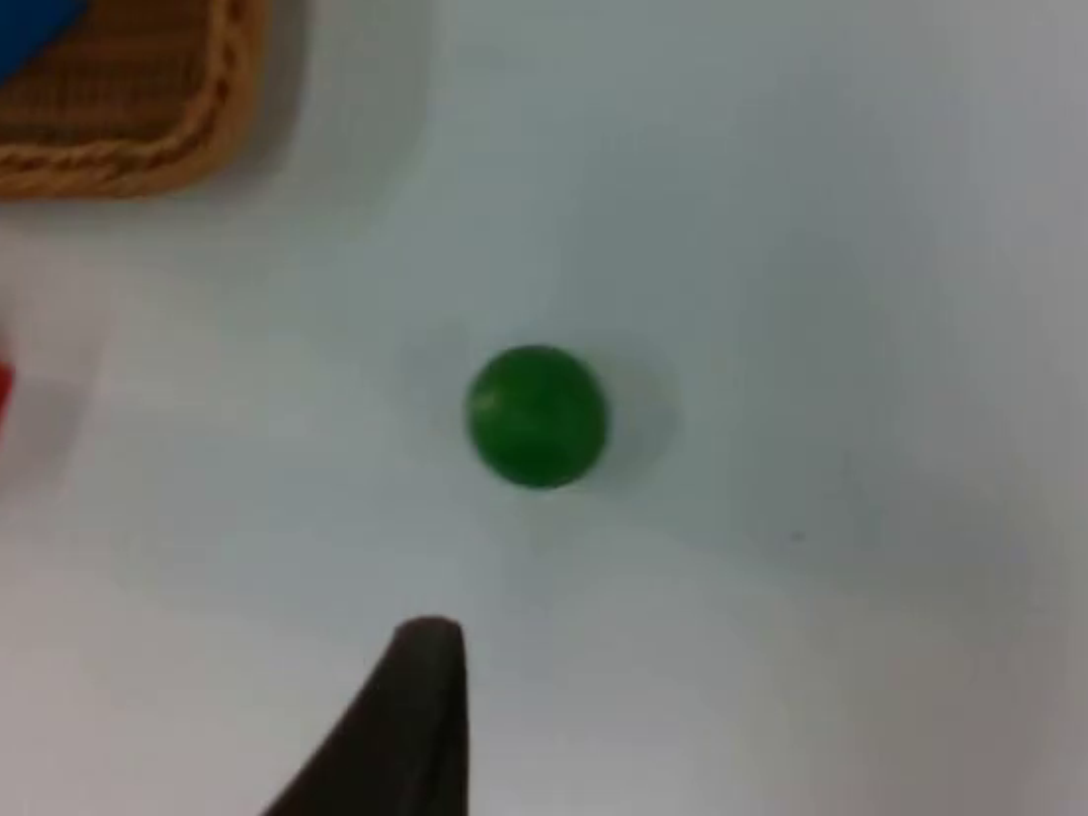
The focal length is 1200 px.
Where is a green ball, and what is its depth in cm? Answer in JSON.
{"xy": [536, 409], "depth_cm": 34.5}
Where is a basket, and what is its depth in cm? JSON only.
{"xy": [137, 103], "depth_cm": 42.0}
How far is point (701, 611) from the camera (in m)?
0.36
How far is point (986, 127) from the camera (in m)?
0.39
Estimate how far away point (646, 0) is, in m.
0.42
